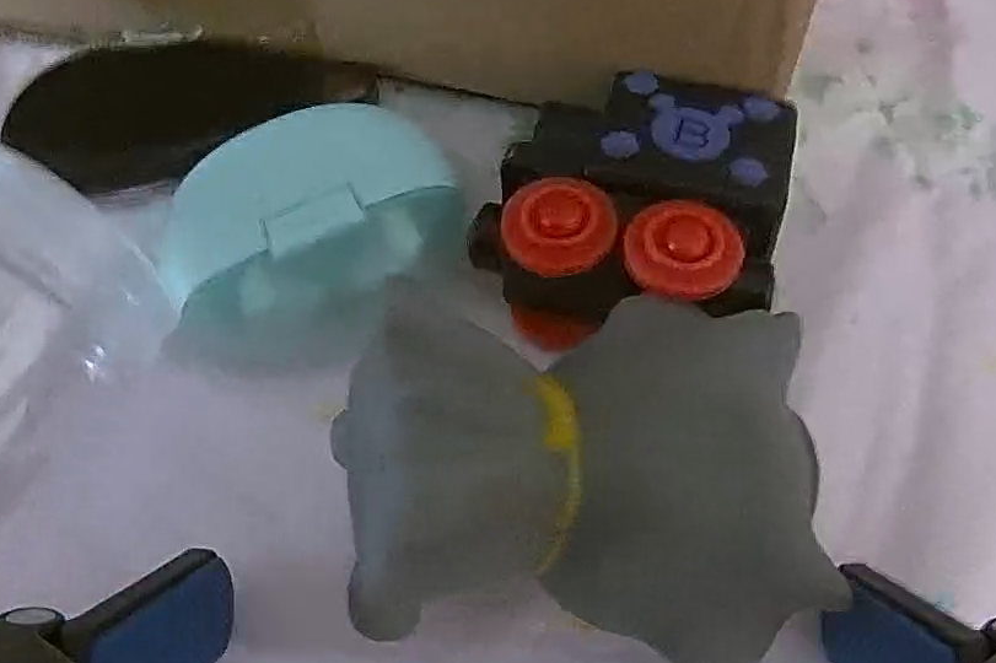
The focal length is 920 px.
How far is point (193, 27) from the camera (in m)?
0.188
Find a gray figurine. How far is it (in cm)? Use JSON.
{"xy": [646, 478], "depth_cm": 12.0}
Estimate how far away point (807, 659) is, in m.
0.144
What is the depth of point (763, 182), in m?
0.154
